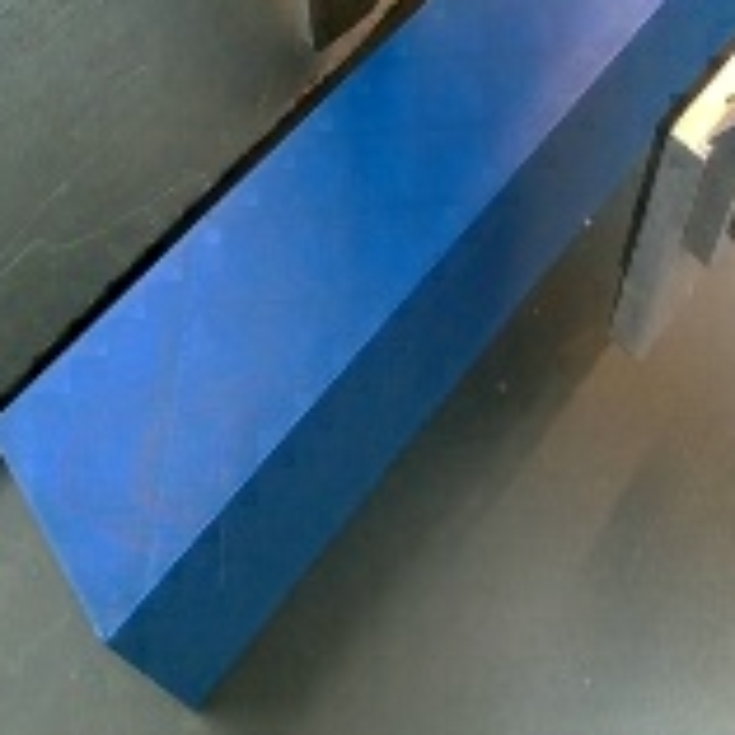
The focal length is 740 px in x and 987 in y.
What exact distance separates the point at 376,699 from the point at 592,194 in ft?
0.304

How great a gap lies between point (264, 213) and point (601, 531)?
7.8 centimetres

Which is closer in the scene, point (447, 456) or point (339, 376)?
point (339, 376)

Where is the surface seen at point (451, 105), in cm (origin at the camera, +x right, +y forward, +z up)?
(1.6, 13.7, 3.8)

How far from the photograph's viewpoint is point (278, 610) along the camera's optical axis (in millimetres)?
144

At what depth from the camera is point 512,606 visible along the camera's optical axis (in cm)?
13.8

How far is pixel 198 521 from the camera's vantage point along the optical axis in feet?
0.369

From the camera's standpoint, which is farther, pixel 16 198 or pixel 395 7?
pixel 395 7

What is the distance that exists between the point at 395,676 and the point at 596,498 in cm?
4.6

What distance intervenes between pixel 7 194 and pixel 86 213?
0.015 meters

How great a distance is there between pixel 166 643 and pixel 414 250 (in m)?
0.062

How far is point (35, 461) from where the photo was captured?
0.120 meters

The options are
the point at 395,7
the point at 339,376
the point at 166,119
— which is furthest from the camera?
the point at 395,7

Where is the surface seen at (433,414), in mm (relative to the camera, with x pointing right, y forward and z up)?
(14, 155, -7)

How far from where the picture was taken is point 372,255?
4.96 inches

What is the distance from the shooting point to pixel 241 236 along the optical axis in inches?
5.17

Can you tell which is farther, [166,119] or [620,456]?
[166,119]

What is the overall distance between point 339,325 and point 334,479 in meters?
0.024

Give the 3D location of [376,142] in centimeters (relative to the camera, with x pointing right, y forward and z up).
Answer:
(0.2, 13.5, 3.2)

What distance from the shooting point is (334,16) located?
17.9 cm

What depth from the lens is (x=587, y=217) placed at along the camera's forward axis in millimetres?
166

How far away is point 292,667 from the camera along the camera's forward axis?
14.0 cm

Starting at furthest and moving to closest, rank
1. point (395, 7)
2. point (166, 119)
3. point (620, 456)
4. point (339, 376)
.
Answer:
point (395, 7) > point (166, 119) > point (620, 456) > point (339, 376)
